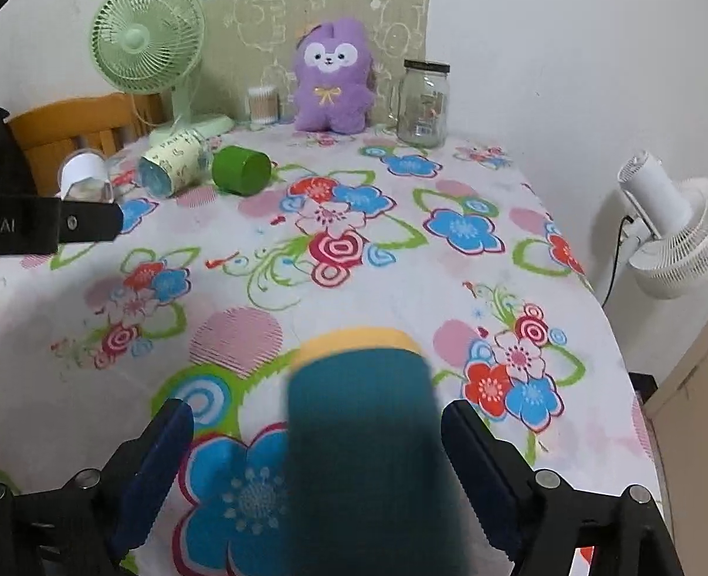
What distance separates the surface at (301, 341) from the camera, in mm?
The camera is 217mm from the surface at (301, 341).
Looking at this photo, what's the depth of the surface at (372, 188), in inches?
Somewhere near 15.8in.
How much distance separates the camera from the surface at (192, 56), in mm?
It's 448mm away.
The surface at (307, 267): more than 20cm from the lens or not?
yes
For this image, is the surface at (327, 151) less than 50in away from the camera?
yes
